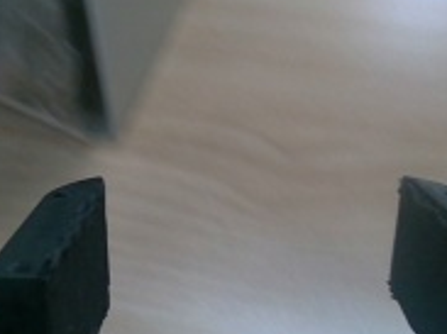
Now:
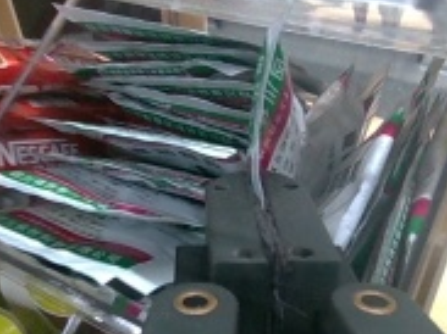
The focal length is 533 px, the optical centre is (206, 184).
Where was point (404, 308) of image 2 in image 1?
on the gripper
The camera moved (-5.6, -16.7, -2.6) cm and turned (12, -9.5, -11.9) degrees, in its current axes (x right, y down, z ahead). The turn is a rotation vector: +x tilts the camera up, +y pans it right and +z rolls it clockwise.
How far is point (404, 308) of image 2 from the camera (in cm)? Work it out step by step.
Match in image 1: it moves with the camera, so can't triangulate
Depth by eye ≈ 7.0 cm
